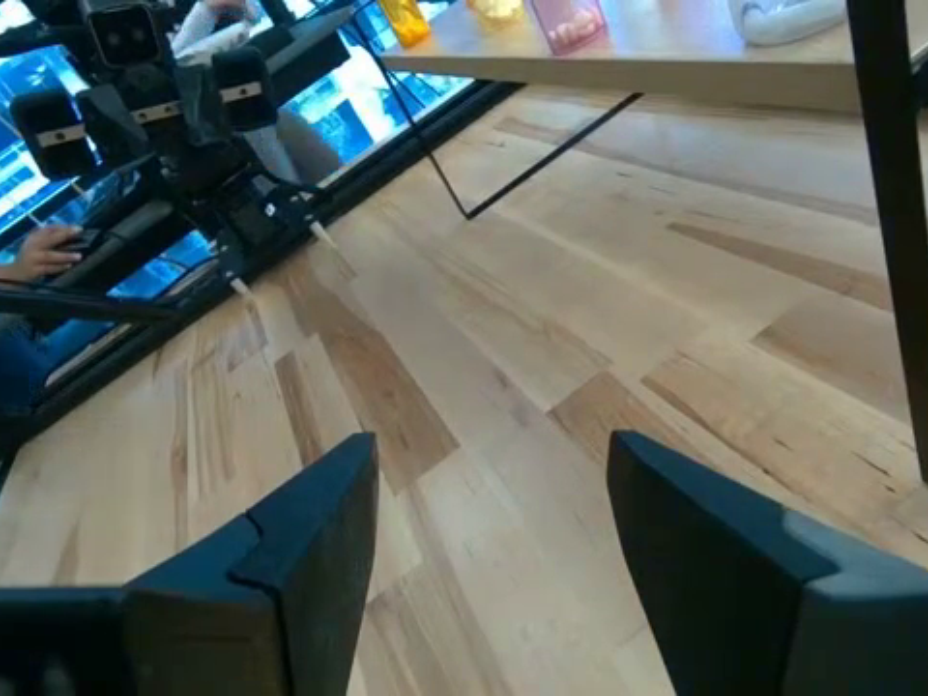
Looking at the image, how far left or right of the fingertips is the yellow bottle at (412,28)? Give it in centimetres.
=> left: 3.2
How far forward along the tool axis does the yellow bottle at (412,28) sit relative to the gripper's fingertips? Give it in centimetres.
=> 37.4
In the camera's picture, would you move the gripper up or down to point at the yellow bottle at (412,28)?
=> up
